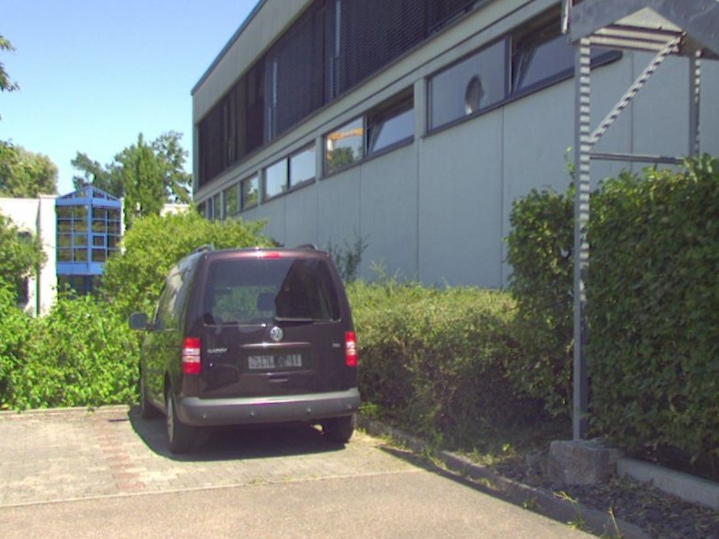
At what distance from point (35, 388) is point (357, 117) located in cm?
893

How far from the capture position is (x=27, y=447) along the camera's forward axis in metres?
9.01

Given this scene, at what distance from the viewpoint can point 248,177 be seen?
90.0ft

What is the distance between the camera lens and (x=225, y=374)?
775cm

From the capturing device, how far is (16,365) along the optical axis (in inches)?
443

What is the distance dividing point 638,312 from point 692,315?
0.51 m

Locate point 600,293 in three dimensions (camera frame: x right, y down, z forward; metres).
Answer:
(1.62, 0.16, 6.21)

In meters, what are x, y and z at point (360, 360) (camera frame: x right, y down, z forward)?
(0.01, 0.80, 8.20)

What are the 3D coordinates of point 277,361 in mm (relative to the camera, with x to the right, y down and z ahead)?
(-718, 789, 7978)

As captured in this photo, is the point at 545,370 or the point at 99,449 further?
the point at 99,449

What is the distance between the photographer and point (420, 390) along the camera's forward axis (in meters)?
8.68

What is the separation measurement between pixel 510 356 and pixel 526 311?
93cm

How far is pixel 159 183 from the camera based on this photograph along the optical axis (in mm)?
40220

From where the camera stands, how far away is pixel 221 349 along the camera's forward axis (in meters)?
7.76

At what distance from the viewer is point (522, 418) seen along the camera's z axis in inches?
314

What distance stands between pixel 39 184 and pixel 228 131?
16.9 meters

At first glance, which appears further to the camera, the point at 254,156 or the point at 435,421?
the point at 254,156

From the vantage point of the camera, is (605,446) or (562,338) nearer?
(605,446)

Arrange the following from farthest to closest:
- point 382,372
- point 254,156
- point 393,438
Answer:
point 254,156
point 382,372
point 393,438

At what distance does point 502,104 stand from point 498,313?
15.5ft

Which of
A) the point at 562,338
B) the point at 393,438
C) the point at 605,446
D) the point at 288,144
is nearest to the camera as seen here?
the point at 605,446

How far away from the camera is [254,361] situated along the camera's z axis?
7882 mm

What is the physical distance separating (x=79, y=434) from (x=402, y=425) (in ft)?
12.0
